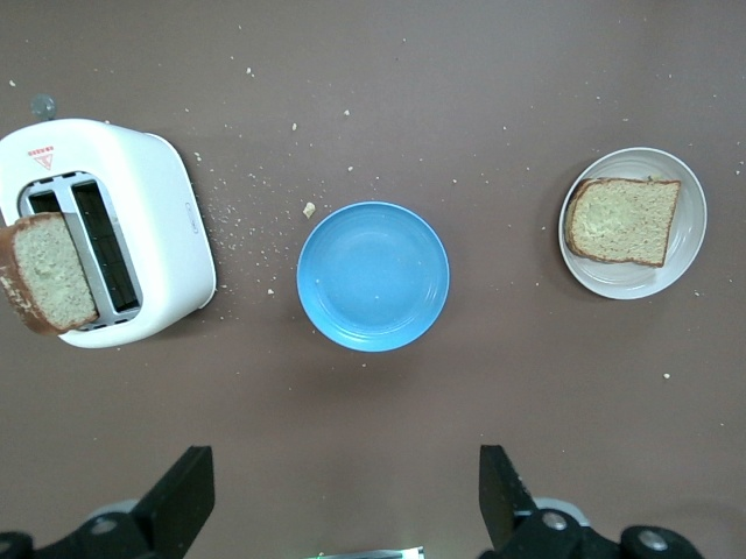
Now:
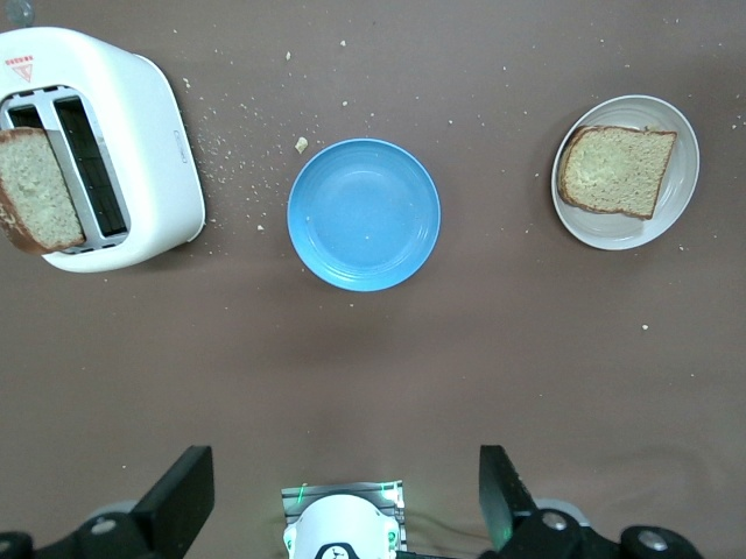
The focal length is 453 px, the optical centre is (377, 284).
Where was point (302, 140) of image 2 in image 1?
[310, 205]
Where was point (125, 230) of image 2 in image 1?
[137, 303]
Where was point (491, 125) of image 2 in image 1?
[495, 182]
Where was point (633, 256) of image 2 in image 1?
[647, 305]
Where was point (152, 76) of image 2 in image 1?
[165, 153]
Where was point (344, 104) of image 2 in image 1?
[350, 169]
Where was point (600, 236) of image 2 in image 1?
[612, 286]
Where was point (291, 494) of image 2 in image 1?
out of view
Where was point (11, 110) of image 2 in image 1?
[31, 196]
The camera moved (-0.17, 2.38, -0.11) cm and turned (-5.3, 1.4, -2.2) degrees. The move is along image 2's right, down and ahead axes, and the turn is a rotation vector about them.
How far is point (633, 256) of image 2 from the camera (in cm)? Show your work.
Match in image 1: (647, 305)
Lens distortion: small
With the camera's turn undone = (647, 305) rotated by (5.3, -1.4, 2.2) degrees = (632, 273)
Shift in y = 273 - 256 = 17 px
Pixels from centre = 273 - 284 = -11 px
Depth = (focal length · move down - pixels from centre · move ahead) / shift = (453 · 2.38 - (-11) · (-0.11)) / 17 = (1078.14 - 1.21) / 17 = 1076.93 / 17 = 63.3 cm
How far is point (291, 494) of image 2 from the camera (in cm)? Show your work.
Match in image 1: out of view, so can't triangulate
Estimated depth ≈ 72.1 cm
